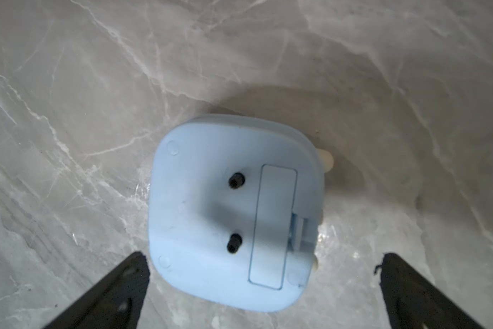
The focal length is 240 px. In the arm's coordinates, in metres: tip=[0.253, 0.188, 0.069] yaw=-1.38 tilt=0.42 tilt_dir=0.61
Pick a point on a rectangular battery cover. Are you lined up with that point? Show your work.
Rectangular battery cover: at (279, 178)
Where the gripper would land: (271, 237)
Error right in the picture ≈ 0.003 m
Error up in the picture ≈ 0.028 m
Picture right, in the arm's axes = (cos(yaw), sin(yaw)) = (cos(-1.38), sin(-1.38)) = (0.190, -0.982)
Picture up, in the arm's axes = (-sin(yaw), cos(yaw)) = (0.982, 0.190)
Move = error right × picture right + error up × picture up = 0.003 × (0.190, -0.982) + 0.028 × (0.982, 0.190) = (0.028, 0.002) m
New position = tip + move = (0.253, 0.188) + (0.028, 0.002) = (0.281, 0.190) m
Length of the move = √(0.028² + 0.002²) = 0.028 m
Lined up (within 0.02 m)? 0.028 ≥ 0.02, so no
